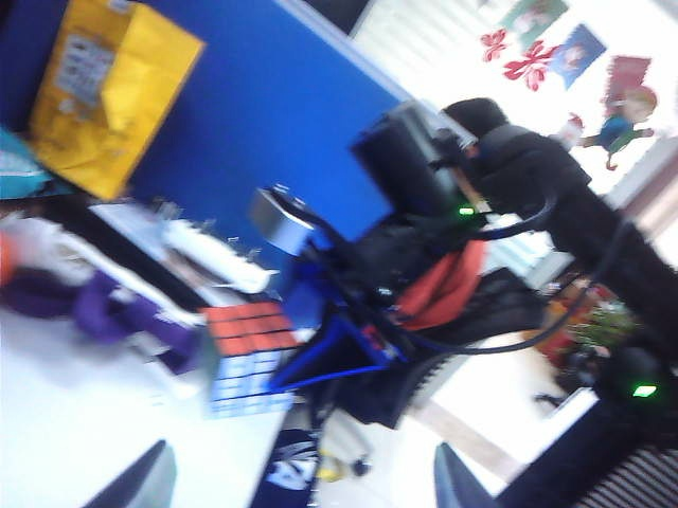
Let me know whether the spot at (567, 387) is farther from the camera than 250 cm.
yes
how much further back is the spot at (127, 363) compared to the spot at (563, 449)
The spot at (127, 363) is farther by 11 cm.
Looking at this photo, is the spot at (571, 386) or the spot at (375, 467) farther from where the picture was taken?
My answer is the spot at (571, 386).
